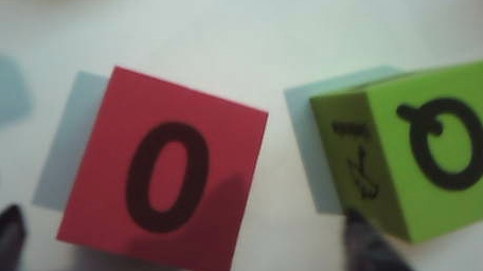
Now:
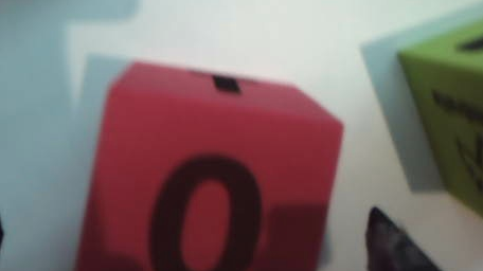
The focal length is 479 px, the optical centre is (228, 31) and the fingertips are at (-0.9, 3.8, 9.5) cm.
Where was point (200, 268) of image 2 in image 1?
[161, 207]
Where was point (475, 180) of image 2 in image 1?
[360, 190]
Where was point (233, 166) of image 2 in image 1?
[191, 133]
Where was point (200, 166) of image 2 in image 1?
[168, 128]
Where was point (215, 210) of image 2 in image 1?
[176, 163]
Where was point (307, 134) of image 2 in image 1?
[244, 117]
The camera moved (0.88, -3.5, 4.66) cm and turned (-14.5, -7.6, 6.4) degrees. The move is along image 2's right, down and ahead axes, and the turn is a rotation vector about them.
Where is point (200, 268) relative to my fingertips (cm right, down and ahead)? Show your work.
Match in image 1: (161, 207)
Lens distortion: small
With the camera's turn undone = (161, 207) rotated by (14.5, 7.6, -6.4) degrees = (239, 80)
Disparity in y = 80 - 268 = -188 px
Pixels from centre = 80 - 31 = 49 px
Depth = (focal length × move down - pixels from centre × move ahead) / disparity = (479 × (-3.5) - 49 × 4.66) / (-188) = (-1676.5 - 228.34) / (-188) = -1904.84 / (-188) = 10.1 cm
Right of the camera = (x - centre x) × depth / focal length = (200 - 228) × 10.1 / 479 = -0.6 cm
Down from the camera = (y - centre y) × depth / focal length = (268 - 31) × 10.1 / 479 = 5.0 cm
From the fingertips = (right, down, depth) - fingertips = (-0.6, 5.0, 10.1) - (-0.9, 3.8, 9.5) = (0.3, 1.2, 0.6) cm
Between the fingers? maybe
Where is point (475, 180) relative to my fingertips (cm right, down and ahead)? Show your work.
Match in image 1: (360, 190)
Lens distortion: small
With the camera's turn undone = (360, 190) rotated by (14.5, 7.6, -6.4) degrees = (434, 49)
Disparity in y = 49 - 180 = -131 px
Pixels from centre = 49 - 31 = 18 px
Depth = (focal length × move down - pixels from centre × move ahead) / disparity = (479 × (-3.5) - 18 × 4.66) / (-131) = (-1676.5 - 83.88) / (-131) = -1760.38 / (-131) = 13.4 cm
Right of the camera = (x - centre x) × depth / focal length = (475 - 228) × 13.4 / 479 = 6.9 cm
Down from the camera = (y - centre y) × depth / focal length = (180 - 31) × 13.4 / 479 = 4.2 cm
From the fingertips = (right, down, depth) - fingertips = (6.9, 4.2, 13.4) - (-0.9, 3.8, 9.5) = (7.8, 0.4, 3.9) cm
Between the fingers? no
